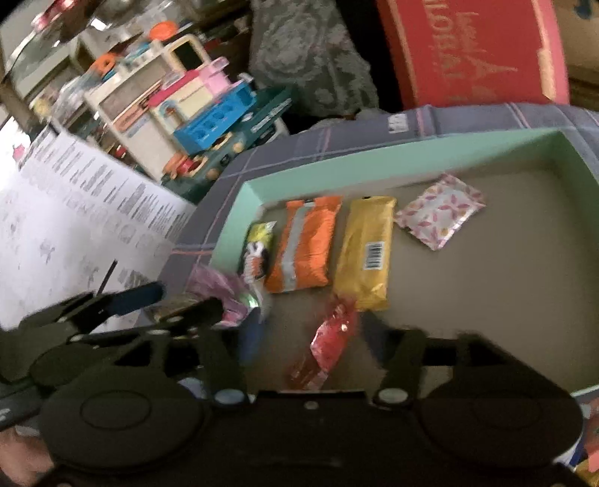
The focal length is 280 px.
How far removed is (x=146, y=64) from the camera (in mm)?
621

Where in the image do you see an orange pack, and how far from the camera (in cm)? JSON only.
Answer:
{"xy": [305, 244], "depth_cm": 27.9}

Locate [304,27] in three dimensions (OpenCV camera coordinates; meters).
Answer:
(-0.020, -0.733, 0.726)

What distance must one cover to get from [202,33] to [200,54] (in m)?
0.50

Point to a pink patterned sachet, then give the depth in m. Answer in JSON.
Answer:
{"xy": [440, 212], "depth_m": 0.244}

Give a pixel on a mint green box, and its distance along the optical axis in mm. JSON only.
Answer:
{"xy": [412, 150], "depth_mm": 258}

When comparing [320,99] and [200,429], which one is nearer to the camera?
[200,429]

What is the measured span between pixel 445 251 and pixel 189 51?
38.12 inches

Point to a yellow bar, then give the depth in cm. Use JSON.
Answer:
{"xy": [365, 249], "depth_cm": 25.3}

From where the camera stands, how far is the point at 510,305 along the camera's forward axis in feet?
0.58

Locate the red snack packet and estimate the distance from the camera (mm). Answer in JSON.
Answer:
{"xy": [330, 343], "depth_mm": 206}

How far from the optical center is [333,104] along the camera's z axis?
0.89 m

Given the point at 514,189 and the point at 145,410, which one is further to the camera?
the point at 514,189

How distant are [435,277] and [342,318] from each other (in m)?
0.09

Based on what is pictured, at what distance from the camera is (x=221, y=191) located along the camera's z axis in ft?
1.58

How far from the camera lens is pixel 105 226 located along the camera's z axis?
1.563 feet

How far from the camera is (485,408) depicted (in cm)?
4.4

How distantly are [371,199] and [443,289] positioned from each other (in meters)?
0.13

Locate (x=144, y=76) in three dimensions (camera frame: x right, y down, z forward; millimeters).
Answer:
(-518, -526, 633)

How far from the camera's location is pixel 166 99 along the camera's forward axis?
669 mm

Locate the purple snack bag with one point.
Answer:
(221,289)

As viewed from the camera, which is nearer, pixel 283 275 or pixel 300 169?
pixel 283 275

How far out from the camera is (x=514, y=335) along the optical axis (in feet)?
0.53
